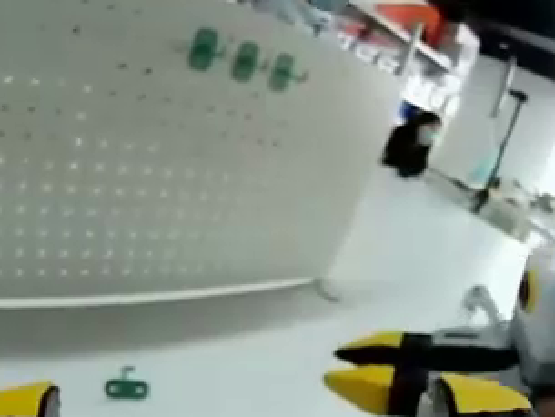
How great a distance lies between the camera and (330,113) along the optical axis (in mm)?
501

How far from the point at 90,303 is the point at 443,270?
849 millimetres

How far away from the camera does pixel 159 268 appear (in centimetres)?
46.1

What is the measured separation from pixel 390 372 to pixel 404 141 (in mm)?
2029

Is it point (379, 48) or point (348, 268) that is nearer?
point (348, 268)

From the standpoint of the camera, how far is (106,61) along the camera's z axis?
0.307 metres

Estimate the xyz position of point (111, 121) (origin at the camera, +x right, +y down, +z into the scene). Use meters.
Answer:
(-0.157, -0.084, 0.339)

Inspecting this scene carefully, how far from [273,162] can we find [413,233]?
2.589ft

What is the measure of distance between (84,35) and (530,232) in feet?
11.792

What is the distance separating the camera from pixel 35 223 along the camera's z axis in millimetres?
338

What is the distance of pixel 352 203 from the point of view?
631 millimetres

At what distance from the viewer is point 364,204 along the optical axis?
123.0 cm

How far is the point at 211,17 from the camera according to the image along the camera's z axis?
0.344 m

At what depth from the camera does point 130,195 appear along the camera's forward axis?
39.0 cm

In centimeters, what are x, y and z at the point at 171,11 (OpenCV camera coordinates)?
(-9.5, -18.4, 31.9)

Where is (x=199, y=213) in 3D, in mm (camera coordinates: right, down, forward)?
(-93, 7, 457)

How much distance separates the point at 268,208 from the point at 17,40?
1.208ft

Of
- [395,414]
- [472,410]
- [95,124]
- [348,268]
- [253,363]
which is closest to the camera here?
[472,410]

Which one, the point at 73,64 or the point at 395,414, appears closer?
the point at 395,414

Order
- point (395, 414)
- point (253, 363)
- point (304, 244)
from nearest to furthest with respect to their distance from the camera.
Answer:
point (395, 414) < point (253, 363) < point (304, 244)

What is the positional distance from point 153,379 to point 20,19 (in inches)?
14.53

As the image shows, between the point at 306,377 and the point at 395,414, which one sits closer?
the point at 395,414

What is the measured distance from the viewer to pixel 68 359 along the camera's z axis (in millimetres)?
335
